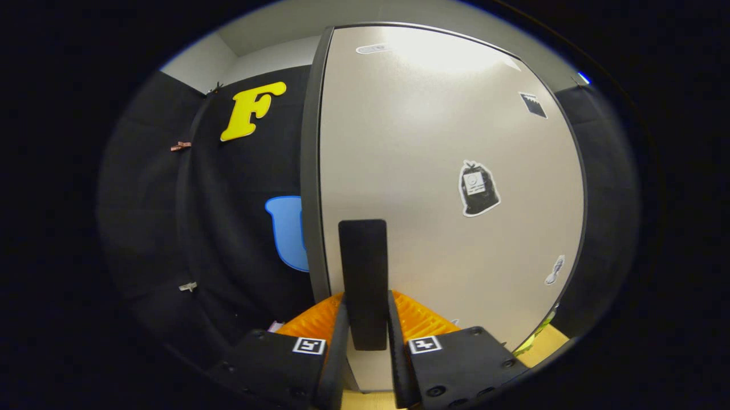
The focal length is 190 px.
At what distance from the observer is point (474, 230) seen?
0.497 feet

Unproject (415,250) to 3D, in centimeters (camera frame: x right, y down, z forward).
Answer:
(3.9, 3.7, 15.4)

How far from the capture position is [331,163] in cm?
14.9

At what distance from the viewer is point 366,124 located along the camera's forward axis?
0.477 ft

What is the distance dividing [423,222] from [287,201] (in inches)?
19.34

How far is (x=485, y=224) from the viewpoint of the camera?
0.151 m

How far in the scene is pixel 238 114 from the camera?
0.549m

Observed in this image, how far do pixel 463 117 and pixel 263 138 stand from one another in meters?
0.692

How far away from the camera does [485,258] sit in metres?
0.154

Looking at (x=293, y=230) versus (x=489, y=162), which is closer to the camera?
(x=489, y=162)

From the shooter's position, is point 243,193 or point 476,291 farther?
point 243,193

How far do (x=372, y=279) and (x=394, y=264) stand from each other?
0.151 ft

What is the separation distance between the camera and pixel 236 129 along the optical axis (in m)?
0.557

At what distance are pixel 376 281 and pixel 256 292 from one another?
662 mm

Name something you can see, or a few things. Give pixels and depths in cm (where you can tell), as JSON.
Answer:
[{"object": "shoe cabinet door", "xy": [433, 171], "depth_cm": 14.8}, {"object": "small dark sticker", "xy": [533, 105]}, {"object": "light wooden floor", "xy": [550, 341]}, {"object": "dark bag-shaped sticker", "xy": [478, 188], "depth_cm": 14.8}, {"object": "small pale sticker", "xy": [555, 270]}]

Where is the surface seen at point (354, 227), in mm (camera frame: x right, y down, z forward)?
(-9, 10, 111)

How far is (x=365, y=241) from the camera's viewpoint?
0.366 feet

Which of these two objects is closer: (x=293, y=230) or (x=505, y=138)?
(x=505, y=138)
